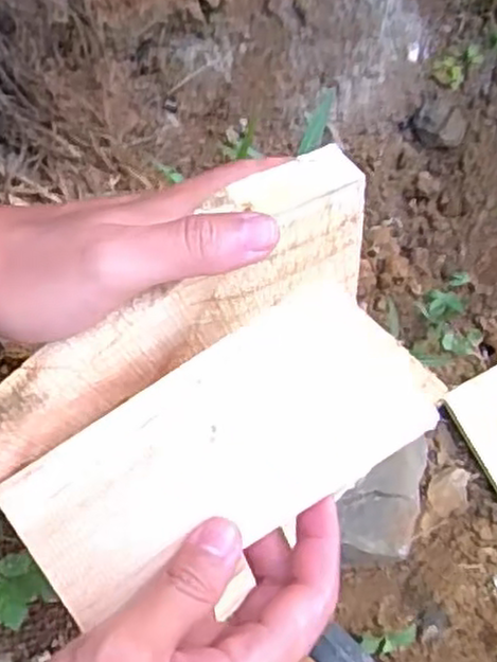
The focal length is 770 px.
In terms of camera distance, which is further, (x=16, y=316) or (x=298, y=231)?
(x=298, y=231)

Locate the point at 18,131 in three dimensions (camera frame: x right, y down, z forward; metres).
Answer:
(-0.153, -0.132, 0.516)

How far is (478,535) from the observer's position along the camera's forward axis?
1.784 ft

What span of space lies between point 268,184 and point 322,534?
0.448ft

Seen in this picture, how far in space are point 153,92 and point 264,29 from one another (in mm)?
101

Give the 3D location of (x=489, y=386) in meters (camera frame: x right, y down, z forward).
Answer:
(0.177, 0.042, 0.579)

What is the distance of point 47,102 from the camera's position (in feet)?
1.722

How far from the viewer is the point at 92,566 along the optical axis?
0.284 metres

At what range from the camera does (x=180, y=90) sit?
0.568m

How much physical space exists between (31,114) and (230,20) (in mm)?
166

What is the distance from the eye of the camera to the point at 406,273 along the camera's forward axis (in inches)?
23.47

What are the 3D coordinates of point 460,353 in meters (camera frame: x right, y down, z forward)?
(0.158, 0.018, 0.589)

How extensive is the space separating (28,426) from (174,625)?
0.301 ft

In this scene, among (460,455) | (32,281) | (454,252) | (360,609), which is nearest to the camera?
(32,281)

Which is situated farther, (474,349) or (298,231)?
(474,349)

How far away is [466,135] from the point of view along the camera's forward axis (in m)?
0.643

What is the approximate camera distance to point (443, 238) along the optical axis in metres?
0.627

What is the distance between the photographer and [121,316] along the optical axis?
28.7cm

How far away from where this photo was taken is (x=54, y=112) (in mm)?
527

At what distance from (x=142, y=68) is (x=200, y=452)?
0.358 m

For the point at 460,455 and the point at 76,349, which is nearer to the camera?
the point at 76,349

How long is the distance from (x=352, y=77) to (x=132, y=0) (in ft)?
0.585

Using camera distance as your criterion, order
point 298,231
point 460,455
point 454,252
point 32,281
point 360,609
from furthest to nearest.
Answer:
point 454,252, point 460,455, point 360,609, point 298,231, point 32,281
